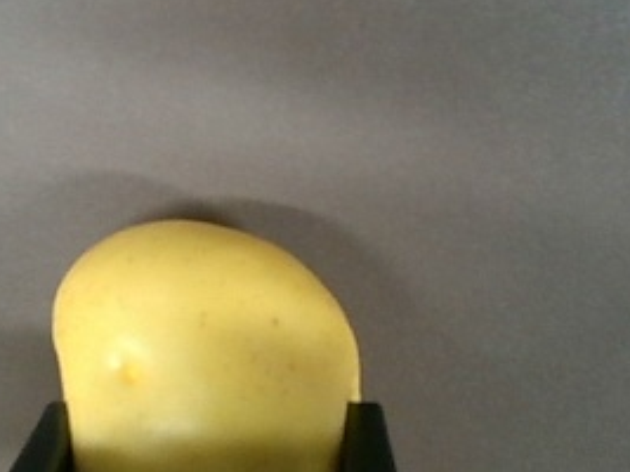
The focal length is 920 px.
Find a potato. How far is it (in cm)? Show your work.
Pixel: (208, 355)
Edges: (76, 461), (338, 461)
Apparent span = 338 − 76 = 262 px
True span ≈ 3.9 cm
Depth = focal length × true span ÷ apparent span = 920 × 3.9 ÷ 262 = 13.7 cm
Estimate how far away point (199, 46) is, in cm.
15.4
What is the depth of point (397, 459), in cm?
17.3
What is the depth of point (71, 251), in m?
0.164
